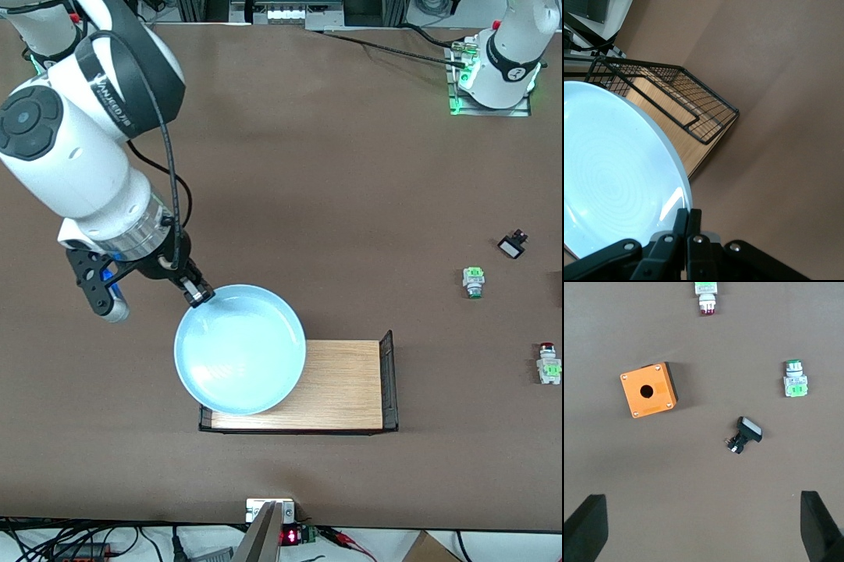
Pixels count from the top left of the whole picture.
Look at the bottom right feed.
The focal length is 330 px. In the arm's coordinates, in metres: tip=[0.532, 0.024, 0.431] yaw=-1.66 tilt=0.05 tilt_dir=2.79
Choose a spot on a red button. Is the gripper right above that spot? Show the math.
Red button: pixel (705, 288)
Where the gripper would land: (724, 378)
Error right in the picture ≈ -0.027 m
Error up in the picture ≈ 0.157 m
Picture right, in the arm's axes = (cos(yaw), sin(yaw)) = (cos(-1.66), sin(-1.66)) = (-0.089, -0.996)
Picture up, in the arm's axes = (-sin(yaw), cos(yaw)) = (0.996, -0.089)
Move = error right × picture right + error up × picture up = -0.027 × (-0.089, -0.996) + 0.157 × (0.996, -0.089) = (0.159, 0.013) m
Target = tip + move = (0.532, 0.024) + (0.159, 0.013) = (0.691, 0.037) m
Length of the move = √(0.159² + 0.013²) = 0.160 m
Lined up (within 0.02 m)? 0.160 ≥ 0.02, so no
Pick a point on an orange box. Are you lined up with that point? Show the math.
Orange box: pixel (647, 391)
Where the gripper would land: (724, 378)
Error right in the picture ≈ -0.125 m
Error up in the picture ≈ -0.011 m
Picture right, in the arm's axes = (cos(yaw), sin(yaw)) = (cos(-1.66), sin(-1.66)) = (-0.089, -0.996)
Picture up, in the arm's axes = (-sin(yaw), cos(yaw)) = (0.996, -0.089)
Move = error right × picture right + error up × picture up = -0.125 × (-0.089, -0.996) + (-0.011) × (0.996, -0.089) = (0.000, 0.125) m
Target = tip + move = (0.532, 0.024) + (0.000, 0.125) = (0.532, 0.149) m
Length of the move = √(0.000² + 0.125²) = 0.125 m
Lined up (within 0.02 m)? 0.125 ≥ 0.02, so no
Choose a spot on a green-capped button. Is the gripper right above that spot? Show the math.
Green-capped button: pixel (795, 379)
Where the gripper would land: (724, 378)
Error right in the picture ≈ 0.126 m
Error up in the picture ≈ -0.002 m
Picture right, in the arm's axes = (cos(yaw), sin(yaw)) = (cos(-1.66), sin(-1.66)) = (-0.089, -0.996)
Picture up, in the arm's axes = (-sin(yaw), cos(yaw)) = (0.996, -0.089)
Move = error right × picture right + error up × picture up = 0.126 × (-0.089, -0.996) + (-0.002) × (0.996, -0.089) = (-0.013, -0.125) m
Target = tip + move = (0.532, 0.024) + (-0.013, -0.125) = (0.519, -0.101) m
Length of the move = √((-0.013)² + (-0.125)²) = 0.126 m
Lined up (within 0.02 m)? 0.126 ≥ 0.02, so no
